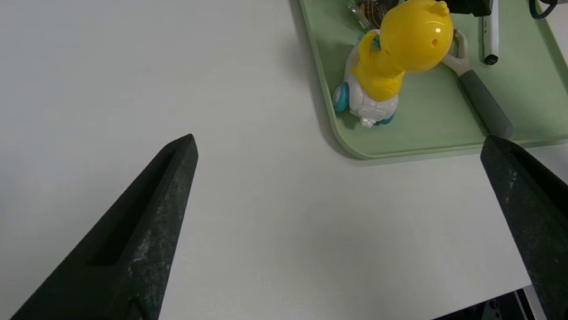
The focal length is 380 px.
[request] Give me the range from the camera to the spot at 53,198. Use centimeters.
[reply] 26
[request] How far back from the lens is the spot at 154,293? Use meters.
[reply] 0.09
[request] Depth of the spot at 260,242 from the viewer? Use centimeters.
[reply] 29
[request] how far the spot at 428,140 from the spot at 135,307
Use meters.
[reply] 0.35
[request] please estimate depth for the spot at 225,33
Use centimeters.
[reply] 34
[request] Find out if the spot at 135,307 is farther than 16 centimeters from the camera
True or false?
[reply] False
